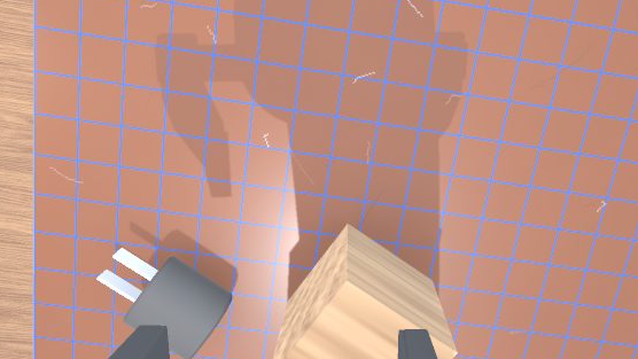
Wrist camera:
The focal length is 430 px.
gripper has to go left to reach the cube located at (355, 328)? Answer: No
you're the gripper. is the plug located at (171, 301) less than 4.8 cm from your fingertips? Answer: No
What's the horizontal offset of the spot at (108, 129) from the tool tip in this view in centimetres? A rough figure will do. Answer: 8 cm to the left or so.
